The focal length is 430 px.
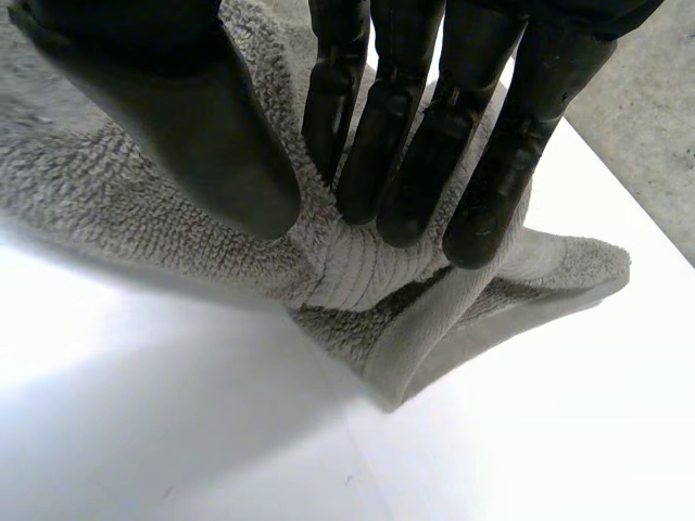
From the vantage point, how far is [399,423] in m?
0.180

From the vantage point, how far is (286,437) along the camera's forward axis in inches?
6.13

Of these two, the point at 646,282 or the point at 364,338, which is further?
the point at 646,282

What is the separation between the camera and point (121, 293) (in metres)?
0.153

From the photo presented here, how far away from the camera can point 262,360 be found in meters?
0.166

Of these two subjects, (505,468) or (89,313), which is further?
(505,468)

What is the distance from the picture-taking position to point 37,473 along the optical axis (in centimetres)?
12.2

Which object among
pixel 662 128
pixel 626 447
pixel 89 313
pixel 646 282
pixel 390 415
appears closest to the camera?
pixel 89 313

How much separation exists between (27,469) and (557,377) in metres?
0.256

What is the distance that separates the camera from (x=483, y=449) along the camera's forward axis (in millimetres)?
198

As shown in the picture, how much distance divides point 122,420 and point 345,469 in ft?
0.264

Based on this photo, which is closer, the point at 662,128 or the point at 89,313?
the point at 89,313

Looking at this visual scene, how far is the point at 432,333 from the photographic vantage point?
0.175 meters

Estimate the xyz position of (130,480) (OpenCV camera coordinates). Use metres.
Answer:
(-0.065, 0.068, 0.129)

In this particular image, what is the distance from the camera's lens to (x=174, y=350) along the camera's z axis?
152 mm

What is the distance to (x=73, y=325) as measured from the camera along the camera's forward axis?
142 mm

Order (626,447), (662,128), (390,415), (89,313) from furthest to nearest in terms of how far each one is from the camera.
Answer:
(662,128)
(626,447)
(390,415)
(89,313)

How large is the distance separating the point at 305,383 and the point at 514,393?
0.122 m

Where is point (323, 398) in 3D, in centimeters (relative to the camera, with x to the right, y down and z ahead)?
(-0.8, 5.6, 16.9)

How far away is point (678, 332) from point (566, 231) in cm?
13.6

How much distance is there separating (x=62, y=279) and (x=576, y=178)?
20.11 inches

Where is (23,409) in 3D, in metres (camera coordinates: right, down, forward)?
(-0.096, 0.046, 0.127)
